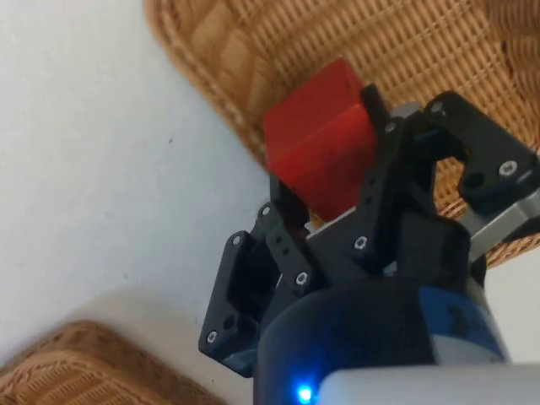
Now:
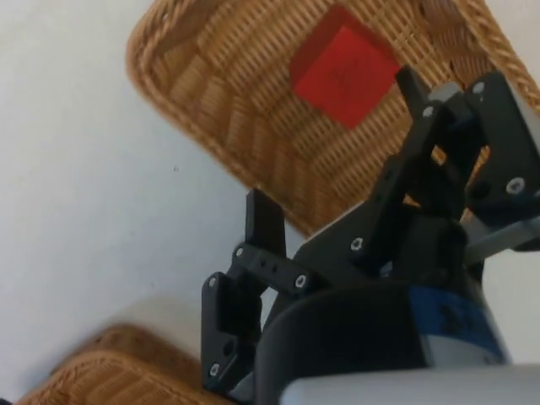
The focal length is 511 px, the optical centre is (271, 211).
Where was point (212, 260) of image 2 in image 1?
[200, 252]
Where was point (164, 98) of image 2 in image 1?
[183, 44]
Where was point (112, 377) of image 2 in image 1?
[67, 381]
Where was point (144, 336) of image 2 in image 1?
[110, 335]
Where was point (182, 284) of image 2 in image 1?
[162, 278]
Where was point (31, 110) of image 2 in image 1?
[3, 52]
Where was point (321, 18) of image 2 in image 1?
out of view
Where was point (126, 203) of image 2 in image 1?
[107, 178]
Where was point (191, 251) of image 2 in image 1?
[178, 241]
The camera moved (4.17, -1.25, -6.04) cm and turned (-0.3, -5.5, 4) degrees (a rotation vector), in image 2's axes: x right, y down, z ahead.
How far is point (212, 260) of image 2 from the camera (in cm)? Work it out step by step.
In image 1: (200, 252)
Lens distortion: small
With the camera's turn undone = (200, 252) rotated by (0.3, 5.5, -4) degrees = (252, 252)
Disparity in x = 252 − 212 = 40 px
Pixels from centre = 252 − 271 = -19 px
Depth = (focal length × move right − pixels from centre × move ahead) / disparity = (511 × 4.17 − (-19) × (-6.04)) / 40 = (2130.87 − 114.76) / 40 = 2016.11 / 40 = 50.4 cm
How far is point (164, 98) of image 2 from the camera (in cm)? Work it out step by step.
In image 1: (183, 44)
Lens distortion: small
With the camera's turn undone = (183, 44) rotated by (0.3, 5.5, -4) degrees = (221, 48)
Disparity in x = 221 − 164 = 57 px
Pixels from centre = 221 − 271 = -50 px
Depth = (focal length × move right − pixels from centre × move ahead) / disparity = (511 × 4.17 − (-50) × (-6.04)) / 57 = (2130.87 − 302) / 57 = 1828.87 / 57 = 32.1 cm
